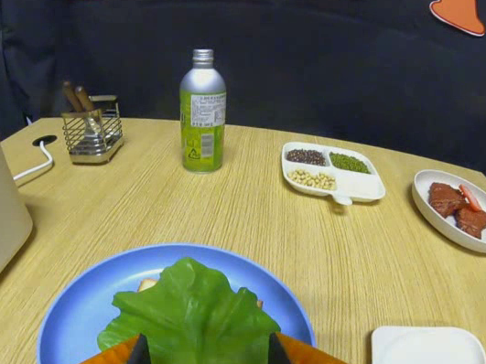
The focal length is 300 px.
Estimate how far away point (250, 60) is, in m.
0.577
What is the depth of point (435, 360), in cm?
17.9
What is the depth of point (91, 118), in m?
0.408
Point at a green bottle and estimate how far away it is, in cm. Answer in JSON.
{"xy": [203, 85], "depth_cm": 36.0}
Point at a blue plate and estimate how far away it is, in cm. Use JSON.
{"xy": [81, 314], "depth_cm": 21.6}
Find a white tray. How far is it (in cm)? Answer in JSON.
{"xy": [358, 186], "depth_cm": 40.4}
